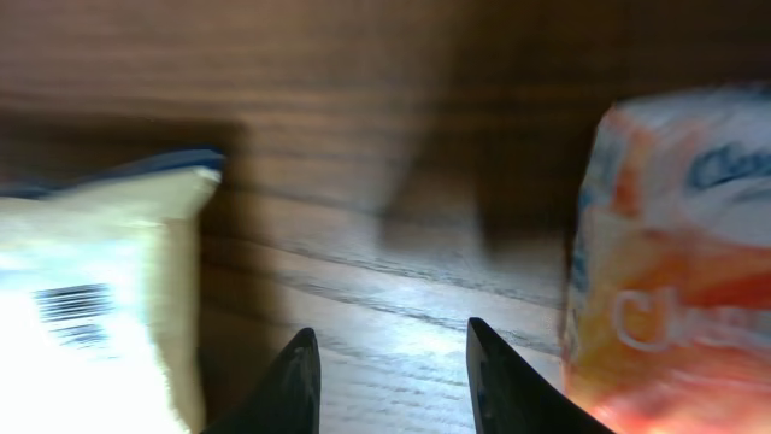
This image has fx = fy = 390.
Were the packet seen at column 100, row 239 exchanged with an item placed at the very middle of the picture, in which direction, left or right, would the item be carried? left
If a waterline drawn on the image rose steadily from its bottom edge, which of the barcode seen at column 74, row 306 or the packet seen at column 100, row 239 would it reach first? the barcode
